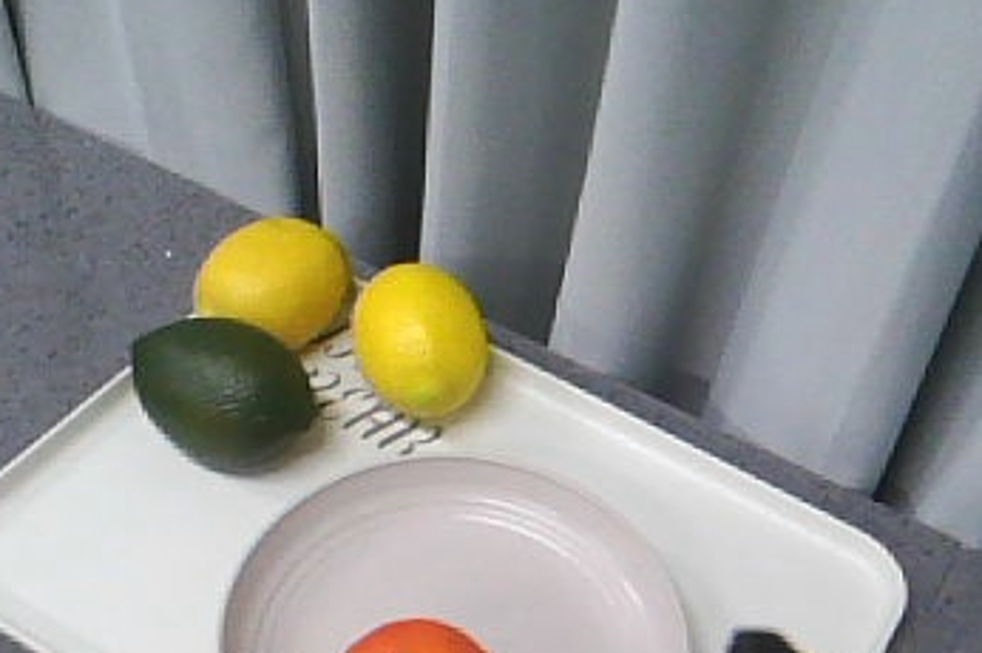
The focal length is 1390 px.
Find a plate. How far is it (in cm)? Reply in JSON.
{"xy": [495, 549], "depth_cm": 64.6}
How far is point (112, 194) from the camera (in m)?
0.80
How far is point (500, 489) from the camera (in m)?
0.66
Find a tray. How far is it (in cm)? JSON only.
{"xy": [97, 549], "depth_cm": 62.5}
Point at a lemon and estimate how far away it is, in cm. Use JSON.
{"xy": [279, 273], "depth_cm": 68.1}
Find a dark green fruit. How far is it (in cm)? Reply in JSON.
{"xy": [222, 387], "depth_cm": 62.2}
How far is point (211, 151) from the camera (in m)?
0.79
